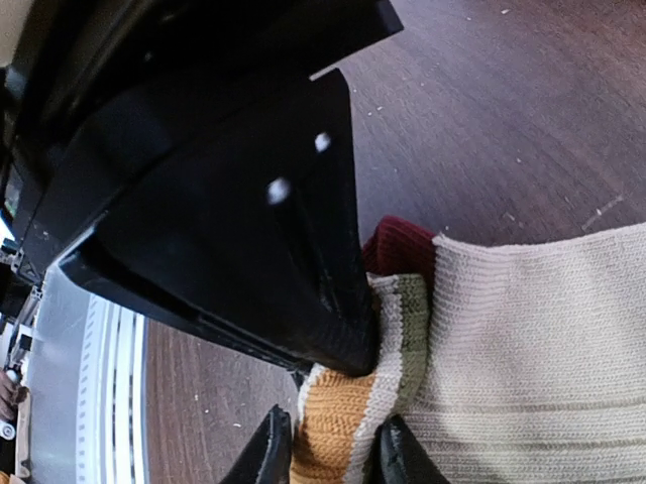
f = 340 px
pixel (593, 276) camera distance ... 7.5 centimetres
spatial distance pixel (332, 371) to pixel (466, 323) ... 4.1 centimetres
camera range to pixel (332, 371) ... 8.7 centimetres
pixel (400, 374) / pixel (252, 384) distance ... 7.2 centimetres
